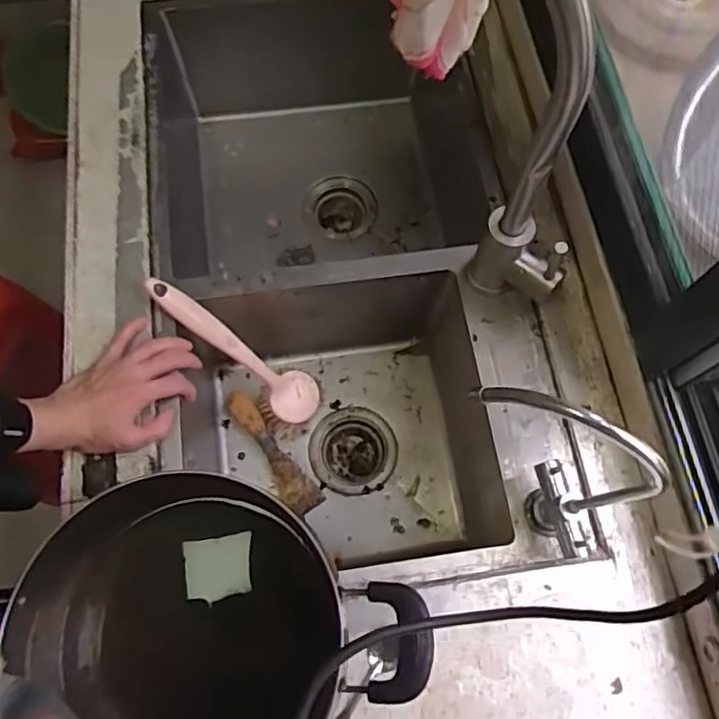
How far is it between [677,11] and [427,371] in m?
0.513

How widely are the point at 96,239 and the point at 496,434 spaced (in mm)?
476

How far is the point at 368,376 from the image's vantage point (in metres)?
0.830

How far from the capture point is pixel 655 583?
575mm

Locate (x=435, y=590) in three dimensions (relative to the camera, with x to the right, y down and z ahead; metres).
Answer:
(0.069, 0.209, 0.570)

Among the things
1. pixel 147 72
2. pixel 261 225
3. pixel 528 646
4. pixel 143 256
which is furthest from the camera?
pixel 261 225

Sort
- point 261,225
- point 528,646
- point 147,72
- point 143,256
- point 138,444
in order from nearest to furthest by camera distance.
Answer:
point 528,646, point 138,444, point 143,256, point 147,72, point 261,225

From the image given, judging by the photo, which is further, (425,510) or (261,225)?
(261,225)

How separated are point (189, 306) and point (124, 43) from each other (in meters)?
0.380

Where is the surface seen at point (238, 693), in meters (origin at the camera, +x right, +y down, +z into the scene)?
(-0.116, 0.318, 0.599)

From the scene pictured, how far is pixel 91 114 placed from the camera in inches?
29.19

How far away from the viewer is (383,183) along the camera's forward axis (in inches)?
37.58

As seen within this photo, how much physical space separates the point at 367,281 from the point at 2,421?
37.3 cm

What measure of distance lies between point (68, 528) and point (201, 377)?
0.361m

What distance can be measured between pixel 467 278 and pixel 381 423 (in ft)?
0.763

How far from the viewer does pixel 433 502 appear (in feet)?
2.554

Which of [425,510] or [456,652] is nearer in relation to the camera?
[456,652]

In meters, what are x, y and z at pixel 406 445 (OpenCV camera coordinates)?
(0.060, 0.110, 0.800)

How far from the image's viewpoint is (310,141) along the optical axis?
976 mm

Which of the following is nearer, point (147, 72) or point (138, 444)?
point (138, 444)

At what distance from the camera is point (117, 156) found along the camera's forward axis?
0.728 metres

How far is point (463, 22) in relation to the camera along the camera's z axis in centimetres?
42.1

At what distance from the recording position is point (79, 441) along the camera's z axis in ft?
1.881
